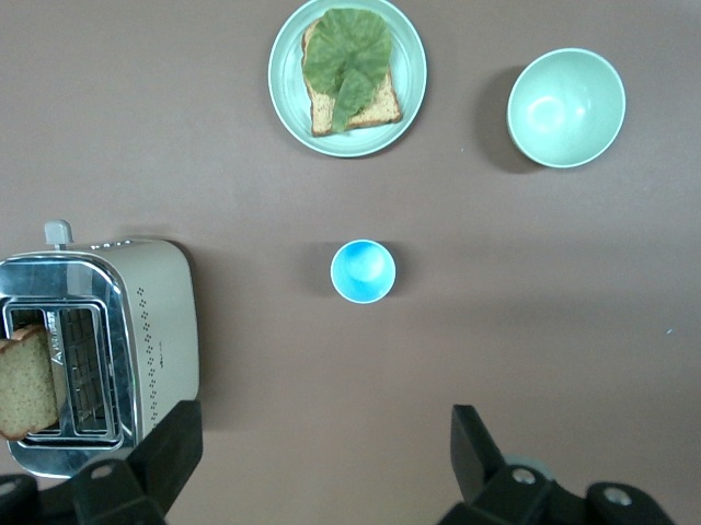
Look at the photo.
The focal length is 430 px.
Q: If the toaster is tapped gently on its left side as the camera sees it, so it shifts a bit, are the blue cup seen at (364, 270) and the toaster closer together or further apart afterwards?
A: closer together
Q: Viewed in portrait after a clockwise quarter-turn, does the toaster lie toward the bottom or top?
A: top
